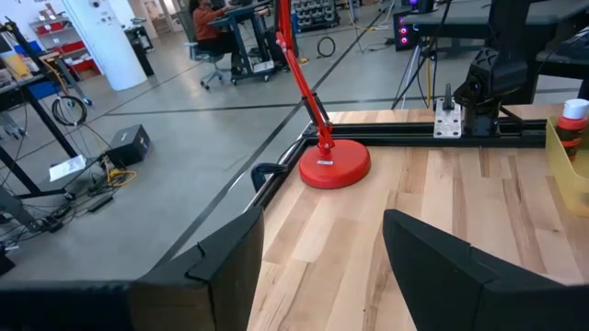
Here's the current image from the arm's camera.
Q: Checking: how far is the spot at pixel (40, 150) from the spot at pixel (87, 267) (feet)? Roughly is fine. Digits only.
A: 9
Q: what depth is the spot at pixel (155, 182) at
Give it in feet. Roughly is fine. Digits only.
A: 8
Q: How far apart, point to point, are the spot at pixel (408, 271) and the spot at pixel (155, 182) (feet)? Roughly is fine. Digits only.
A: 9
Q: Out of the spot at pixel (87, 267) and the spot at pixel (130, 219), which is closer in?
A: spot at pixel (87, 267)
Q: If you stretched a string from the spot at pixel (373, 28) straight to the spot at pixel (130, 219), how long would it be (feet)? Roughly is fine. Digits only.
A: 16
Q: Less than 20 feet between the lens and the spot at pixel (40, 150)? (Y/N)
A: Y
Q: 1 foot — is the spot at pixel (301, 256) closer than that to the camera? (Y/N)
A: N
